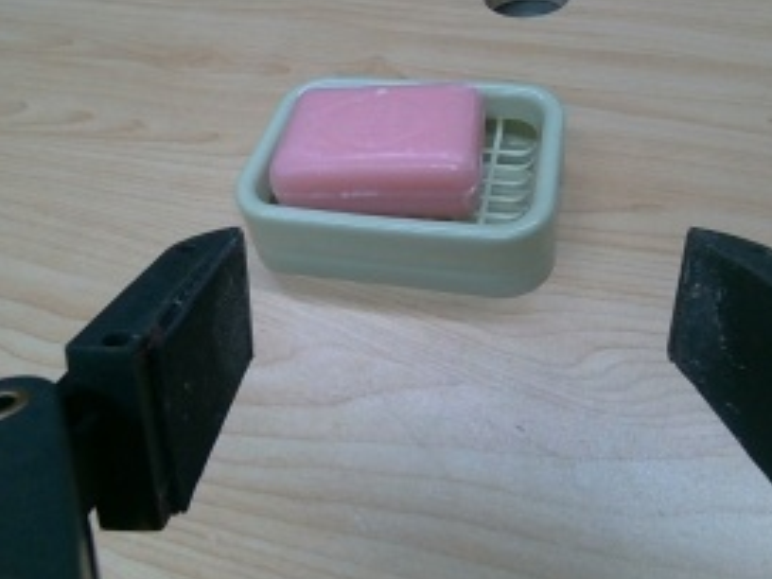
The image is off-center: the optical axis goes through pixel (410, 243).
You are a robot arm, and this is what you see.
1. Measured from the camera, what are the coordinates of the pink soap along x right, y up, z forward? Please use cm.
(-1.1, 3.3, 22.3)
